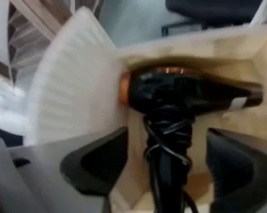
Depth to the point at (x=241, y=14), please. Use a full sentence.
=> Along the camera's viewing axis, the point at (x=241, y=14) is 0.272m out.
Depth to the point at (x=205, y=38), please. Use a full sentence.
=> Along the camera's viewing axis, the point at (x=205, y=38) is 0.129m out.
Depth to the black hair dryer at (x=183, y=95), please. Use a full sentence.
=> Along the camera's viewing axis, the black hair dryer at (x=183, y=95) is 0.148m out.
Depth to the point at (x=247, y=45), please. Use a full sentence.
=> Along the camera's viewing axis, the point at (x=247, y=45) is 0.126m out.
Depth to the point at (x=240, y=31), please. Use a full sentence.
=> Along the camera's viewing axis, the point at (x=240, y=31) is 0.105m out.
Depth to the point at (x=204, y=104), please. Use a full sentence.
=> Along the camera's viewing axis, the point at (x=204, y=104) is 0.147m out.
Estimate the true distance between the black hair dryer at (x=183, y=95) and the point at (x=261, y=62). Use a full sentence.
=> The 3D distance between the black hair dryer at (x=183, y=95) and the point at (x=261, y=62) comes to 0.183m.
